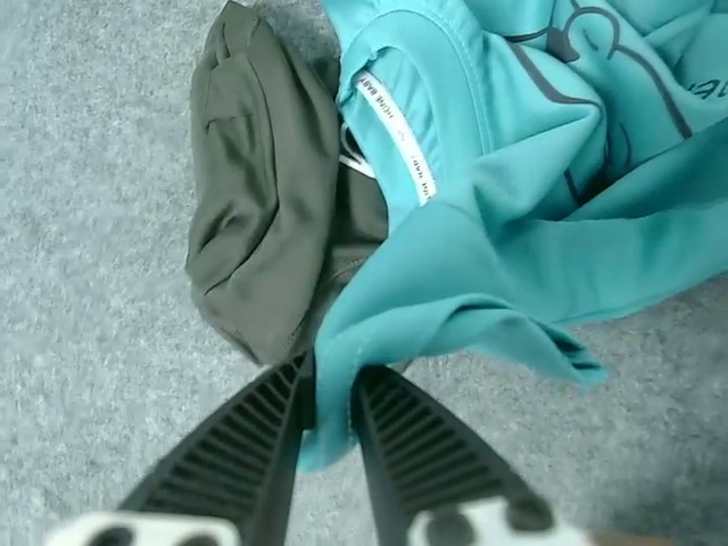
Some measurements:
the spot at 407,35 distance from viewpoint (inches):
9
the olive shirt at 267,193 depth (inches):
10
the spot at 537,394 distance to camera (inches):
10
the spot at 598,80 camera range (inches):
9
